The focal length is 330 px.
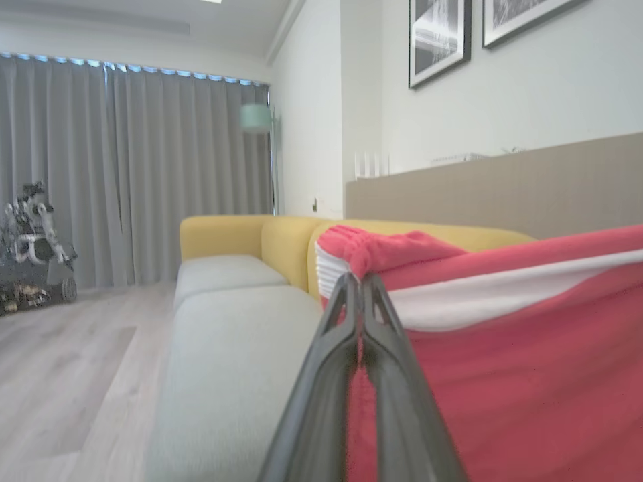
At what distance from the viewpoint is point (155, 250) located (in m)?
3.454

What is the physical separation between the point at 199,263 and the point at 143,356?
843 millimetres

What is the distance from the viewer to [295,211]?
296.0cm

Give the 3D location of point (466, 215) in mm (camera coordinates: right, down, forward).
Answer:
(486, -88, 1057)

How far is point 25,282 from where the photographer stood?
8.639 ft

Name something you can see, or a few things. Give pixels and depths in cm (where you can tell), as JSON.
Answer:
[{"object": "room stand small robots", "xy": [3, 248], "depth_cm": 273.6}, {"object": "garment", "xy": [564, 349]}]

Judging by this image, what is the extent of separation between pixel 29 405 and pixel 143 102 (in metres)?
2.908

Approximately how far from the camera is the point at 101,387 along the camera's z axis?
4.642 feet

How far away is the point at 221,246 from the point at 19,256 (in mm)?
1517

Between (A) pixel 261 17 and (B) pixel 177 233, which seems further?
(B) pixel 177 233

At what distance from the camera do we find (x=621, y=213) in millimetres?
619

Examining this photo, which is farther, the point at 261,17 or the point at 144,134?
the point at 144,134

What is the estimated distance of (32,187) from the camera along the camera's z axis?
2820 millimetres

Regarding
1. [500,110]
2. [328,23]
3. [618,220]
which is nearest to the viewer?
[618,220]

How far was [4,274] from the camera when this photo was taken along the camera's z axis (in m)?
2.551

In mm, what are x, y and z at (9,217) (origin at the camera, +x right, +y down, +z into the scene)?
(-2465, -182, 2762)

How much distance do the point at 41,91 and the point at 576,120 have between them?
3.977 m

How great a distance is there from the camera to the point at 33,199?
2784mm
